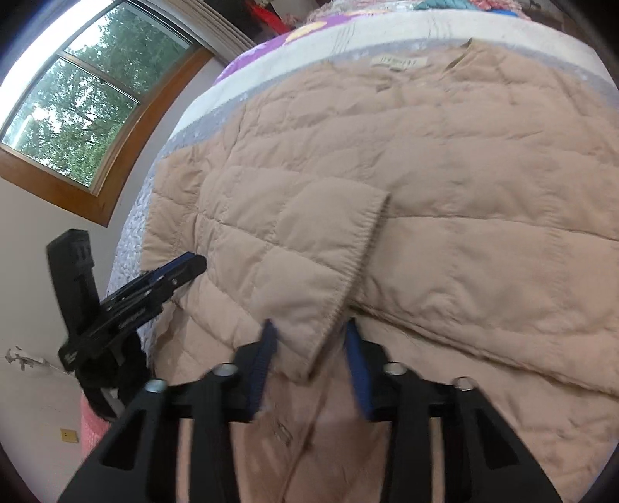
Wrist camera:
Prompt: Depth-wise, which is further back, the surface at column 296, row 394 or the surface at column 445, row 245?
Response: The surface at column 296, row 394.

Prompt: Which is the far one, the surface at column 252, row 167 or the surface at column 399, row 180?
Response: The surface at column 252, row 167.

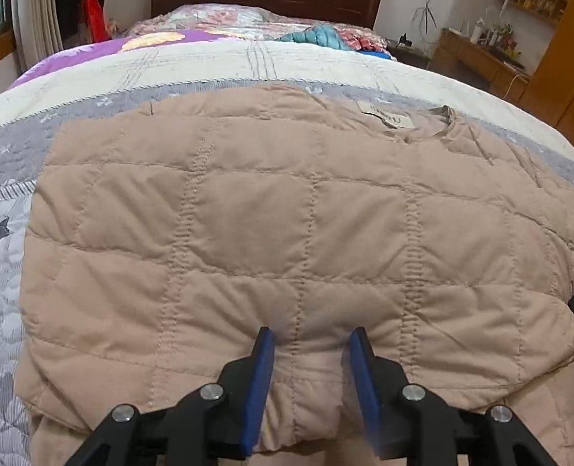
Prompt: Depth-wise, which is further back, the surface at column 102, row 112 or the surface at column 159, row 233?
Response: The surface at column 102, row 112.

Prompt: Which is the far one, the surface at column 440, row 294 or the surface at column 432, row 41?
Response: The surface at column 432, row 41.

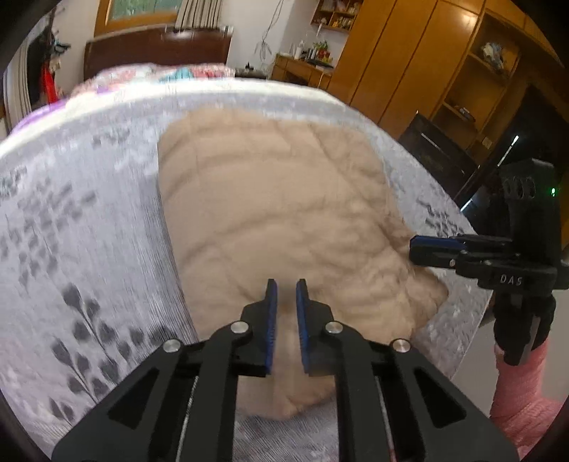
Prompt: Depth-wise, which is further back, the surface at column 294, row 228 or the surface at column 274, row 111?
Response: The surface at column 274, row 111.

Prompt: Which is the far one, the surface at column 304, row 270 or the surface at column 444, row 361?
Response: The surface at column 444, row 361.

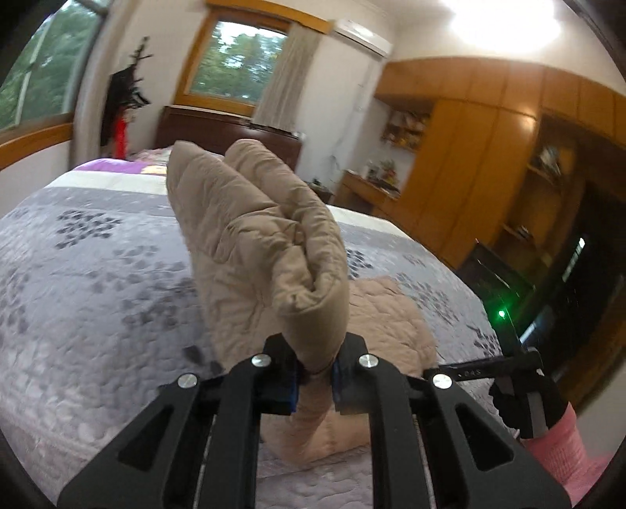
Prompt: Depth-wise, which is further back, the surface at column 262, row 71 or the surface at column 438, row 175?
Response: The surface at column 262, row 71.

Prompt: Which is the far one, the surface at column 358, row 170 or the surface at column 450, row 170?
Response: The surface at column 358, row 170.

